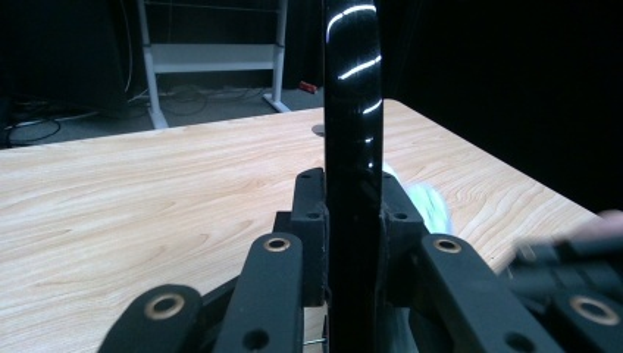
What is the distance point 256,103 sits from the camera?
2.114m

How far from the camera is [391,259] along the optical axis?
0.264 ft

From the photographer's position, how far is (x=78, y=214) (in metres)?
0.326

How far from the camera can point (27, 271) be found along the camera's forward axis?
0.882ft

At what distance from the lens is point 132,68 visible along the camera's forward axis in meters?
1.678

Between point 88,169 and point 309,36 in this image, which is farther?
point 309,36

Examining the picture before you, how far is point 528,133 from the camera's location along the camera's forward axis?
2.919 ft

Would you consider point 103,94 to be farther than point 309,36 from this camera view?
No

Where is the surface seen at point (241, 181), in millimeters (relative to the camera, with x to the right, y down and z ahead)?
(-90, 6, 408)

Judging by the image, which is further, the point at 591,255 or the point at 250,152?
the point at 250,152

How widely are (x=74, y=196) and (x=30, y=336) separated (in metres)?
0.158

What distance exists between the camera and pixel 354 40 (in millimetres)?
77

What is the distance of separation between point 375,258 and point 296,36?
2331 mm

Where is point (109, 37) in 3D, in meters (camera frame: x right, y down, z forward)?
(-0.844, -0.582, 1.319)

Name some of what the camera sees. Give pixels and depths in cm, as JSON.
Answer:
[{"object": "plate", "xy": [353, 147], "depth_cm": 8.1}]

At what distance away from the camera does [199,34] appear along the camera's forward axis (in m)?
1.743

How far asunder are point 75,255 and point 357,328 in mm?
303
